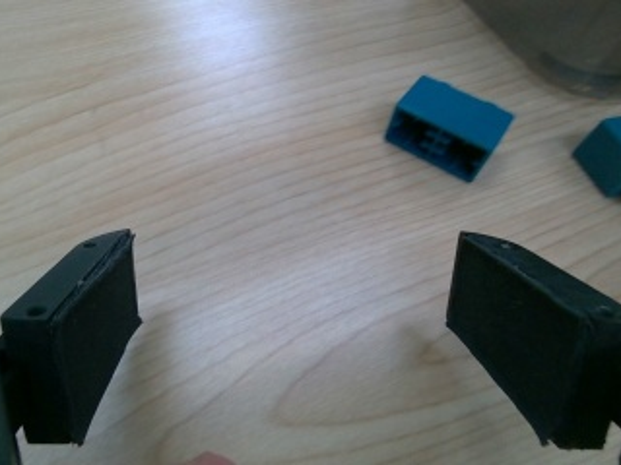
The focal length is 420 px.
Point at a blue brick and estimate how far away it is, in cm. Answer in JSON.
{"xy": [449, 126], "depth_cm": 12.5}
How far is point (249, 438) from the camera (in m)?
0.096
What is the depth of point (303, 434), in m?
0.097
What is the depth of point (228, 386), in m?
0.102
